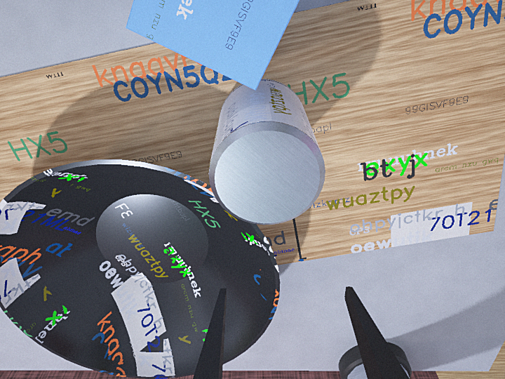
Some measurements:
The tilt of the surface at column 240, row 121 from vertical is 0°.
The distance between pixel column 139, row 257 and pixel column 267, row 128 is 25 centimetres.
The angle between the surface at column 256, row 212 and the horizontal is 0°.
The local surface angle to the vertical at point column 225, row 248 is 49°.
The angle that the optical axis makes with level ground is 60°.
